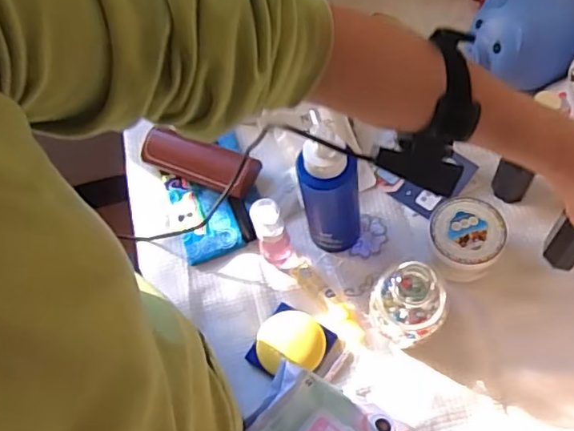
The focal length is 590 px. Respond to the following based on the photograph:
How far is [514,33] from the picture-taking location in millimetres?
750

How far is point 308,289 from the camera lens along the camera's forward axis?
714mm

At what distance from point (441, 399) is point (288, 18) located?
466mm

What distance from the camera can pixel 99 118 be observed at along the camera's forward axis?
0.321m

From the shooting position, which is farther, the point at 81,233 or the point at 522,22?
the point at 522,22

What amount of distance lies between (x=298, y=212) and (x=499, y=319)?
283 millimetres

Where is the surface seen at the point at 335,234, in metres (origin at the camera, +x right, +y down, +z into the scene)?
(0.057, 0.023, 0.697)

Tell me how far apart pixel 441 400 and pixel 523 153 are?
316 millimetres

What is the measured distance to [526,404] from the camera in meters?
0.625

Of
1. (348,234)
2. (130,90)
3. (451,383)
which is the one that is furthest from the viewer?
(348,234)

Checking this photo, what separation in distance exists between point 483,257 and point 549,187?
17.1cm

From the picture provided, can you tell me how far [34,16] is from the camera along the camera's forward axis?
250 mm

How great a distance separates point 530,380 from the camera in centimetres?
63.6

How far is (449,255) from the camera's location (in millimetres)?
656

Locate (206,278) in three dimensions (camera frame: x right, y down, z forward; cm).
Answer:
(-10.1, 7.9, 74.2)

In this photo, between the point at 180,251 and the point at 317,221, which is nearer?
the point at 317,221

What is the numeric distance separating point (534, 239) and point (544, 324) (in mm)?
108

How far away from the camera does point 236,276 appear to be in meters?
0.739

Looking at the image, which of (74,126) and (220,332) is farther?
(220,332)

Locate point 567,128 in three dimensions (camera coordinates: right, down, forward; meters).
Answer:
(0.220, -0.068, 0.453)

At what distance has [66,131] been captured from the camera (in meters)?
0.335

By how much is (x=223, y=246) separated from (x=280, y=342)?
0.150 metres

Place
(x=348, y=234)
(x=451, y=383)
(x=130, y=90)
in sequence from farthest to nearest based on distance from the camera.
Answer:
(x=348, y=234) → (x=451, y=383) → (x=130, y=90)
